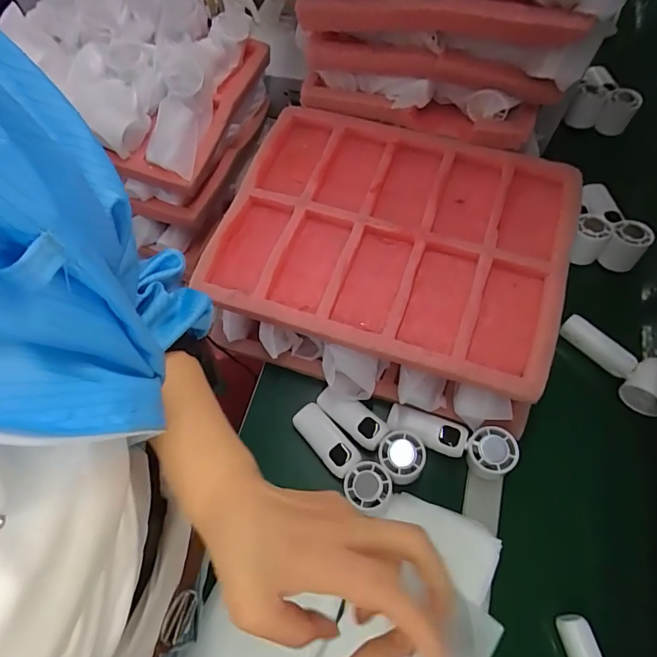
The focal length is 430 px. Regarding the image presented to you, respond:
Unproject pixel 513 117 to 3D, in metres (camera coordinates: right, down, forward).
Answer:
(0.259, -0.296, 0.595)

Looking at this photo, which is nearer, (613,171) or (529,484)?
(529,484)

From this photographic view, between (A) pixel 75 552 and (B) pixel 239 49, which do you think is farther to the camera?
(B) pixel 239 49

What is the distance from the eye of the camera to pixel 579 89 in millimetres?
765

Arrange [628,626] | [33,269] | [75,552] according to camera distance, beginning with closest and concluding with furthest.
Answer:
[33,269], [75,552], [628,626]

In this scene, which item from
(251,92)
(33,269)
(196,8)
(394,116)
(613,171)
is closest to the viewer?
(33,269)

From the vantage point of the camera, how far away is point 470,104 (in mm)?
601

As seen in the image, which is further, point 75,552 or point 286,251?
point 286,251

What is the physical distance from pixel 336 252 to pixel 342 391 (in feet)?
0.589

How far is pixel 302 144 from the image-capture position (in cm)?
63.0

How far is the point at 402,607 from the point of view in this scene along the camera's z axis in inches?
8.16

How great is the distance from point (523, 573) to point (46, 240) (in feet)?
1.951

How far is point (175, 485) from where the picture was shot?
27.0cm

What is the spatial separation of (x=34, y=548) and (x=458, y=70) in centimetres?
63.4

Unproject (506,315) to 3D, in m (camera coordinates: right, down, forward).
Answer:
(0.214, -0.016, 0.512)

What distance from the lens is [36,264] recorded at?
0.494ft

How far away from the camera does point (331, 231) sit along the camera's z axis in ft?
1.861

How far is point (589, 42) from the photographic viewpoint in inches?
18.43

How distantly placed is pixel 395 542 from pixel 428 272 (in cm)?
37.9

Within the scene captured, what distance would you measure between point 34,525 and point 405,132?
2.041ft

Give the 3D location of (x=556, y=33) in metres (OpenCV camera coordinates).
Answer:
(0.253, -0.329, 0.473)

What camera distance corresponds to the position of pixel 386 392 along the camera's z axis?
558 millimetres

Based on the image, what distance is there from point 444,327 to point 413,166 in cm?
25.2
